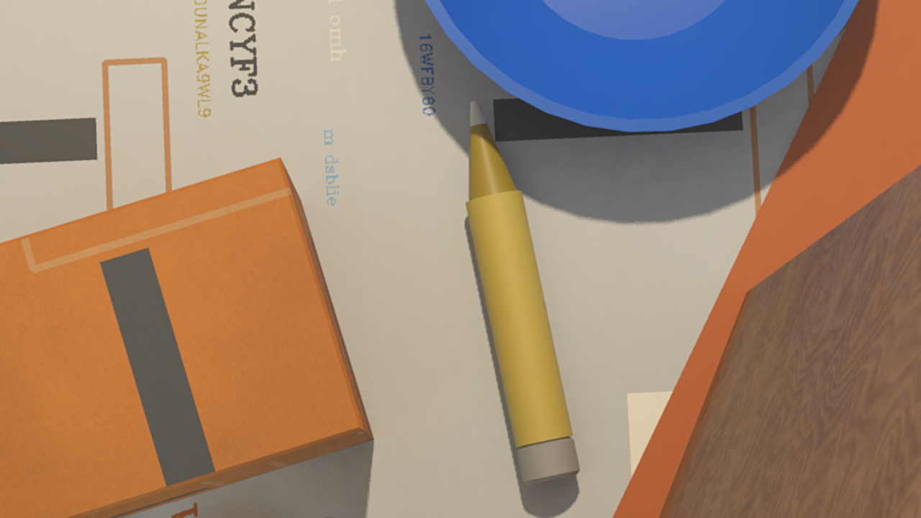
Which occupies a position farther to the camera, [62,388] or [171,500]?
[171,500]

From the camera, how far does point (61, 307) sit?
56.4 centimetres

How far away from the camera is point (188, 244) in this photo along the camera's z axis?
565mm

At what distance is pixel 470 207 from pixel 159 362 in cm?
10.8

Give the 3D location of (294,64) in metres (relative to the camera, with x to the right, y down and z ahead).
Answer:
(-0.042, -0.049, 0.652)

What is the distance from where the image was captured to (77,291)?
0.564 meters

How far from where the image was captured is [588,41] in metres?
0.647

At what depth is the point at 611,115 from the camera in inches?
24.40

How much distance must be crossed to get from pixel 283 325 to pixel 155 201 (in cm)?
3.9

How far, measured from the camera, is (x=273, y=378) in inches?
22.15

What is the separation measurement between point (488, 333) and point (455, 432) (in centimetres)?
2.6

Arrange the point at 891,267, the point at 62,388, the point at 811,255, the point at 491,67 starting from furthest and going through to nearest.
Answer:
1. the point at 491,67
2. the point at 62,388
3. the point at 811,255
4. the point at 891,267

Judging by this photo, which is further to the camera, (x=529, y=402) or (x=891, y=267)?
(x=529, y=402)

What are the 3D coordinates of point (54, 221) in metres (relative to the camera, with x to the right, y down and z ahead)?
(-0.102, -0.009, 0.648)

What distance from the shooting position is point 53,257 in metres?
0.565

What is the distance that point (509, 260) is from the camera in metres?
0.633

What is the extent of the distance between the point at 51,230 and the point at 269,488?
108mm
